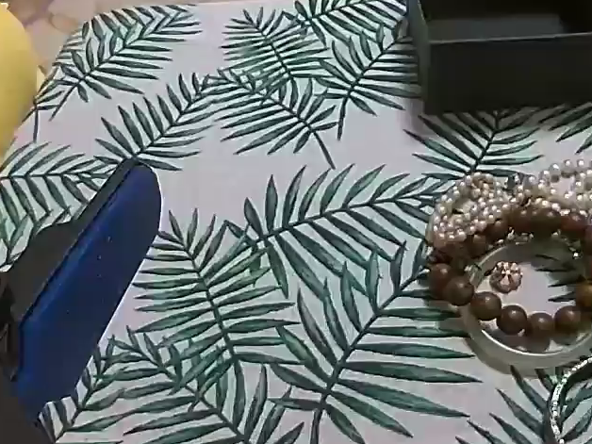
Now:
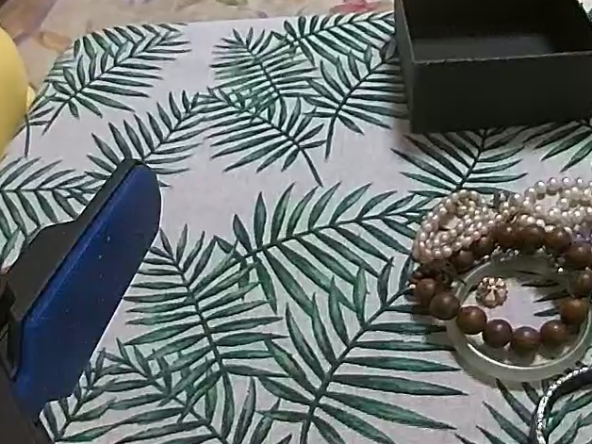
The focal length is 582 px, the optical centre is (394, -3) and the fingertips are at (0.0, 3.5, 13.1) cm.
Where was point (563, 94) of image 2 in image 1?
[577, 75]
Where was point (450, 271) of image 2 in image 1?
[464, 255]
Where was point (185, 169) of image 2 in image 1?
[195, 152]
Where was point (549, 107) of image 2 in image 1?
[563, 88]
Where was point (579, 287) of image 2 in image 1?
out of view
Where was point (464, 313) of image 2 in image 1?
[478, 298]
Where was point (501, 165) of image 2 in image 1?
[515, 147]
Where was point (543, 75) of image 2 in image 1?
[557, 56]
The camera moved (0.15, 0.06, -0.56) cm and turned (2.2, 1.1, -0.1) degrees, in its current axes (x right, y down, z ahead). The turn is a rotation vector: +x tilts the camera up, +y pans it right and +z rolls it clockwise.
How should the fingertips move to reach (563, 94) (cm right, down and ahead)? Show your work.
In image 1: (577, 75)
Lens distortion: small
With the camera's turn undone = (577, 75) rotated by (-2.2, -1.1, 0.1) degrees = (566, 98)
Disparity in y = 98 - 94 = 4 px, too small to triangulate
Estimated depth ~ 35.8 cm
Right of the camera ~ 10.8 cm
Down from the camera ~ 6.2 cm
Offset = (right, down, depth) - fingertips = (10.8, 6.2, 35.8) - (0.0, 3.5, 13.1) = (10.8, 2.7, 22.7) cm
Between the fingers? no
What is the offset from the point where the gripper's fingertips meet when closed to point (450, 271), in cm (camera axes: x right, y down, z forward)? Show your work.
In image 1: (464, 255)
Lens distortion: too large to triangulate
Estimated depth ~ 25.8 cm
Right of the camera ~ 2.7 cm
Down from the camera ~ 13.2 cm
Offset = (right, down, depth) - fingertips = (2.7, 13.2, 25.8) - (0.0, 3.5, 13.1) = (2.7, 9.7, 12.7) cm
Between the fingers? no
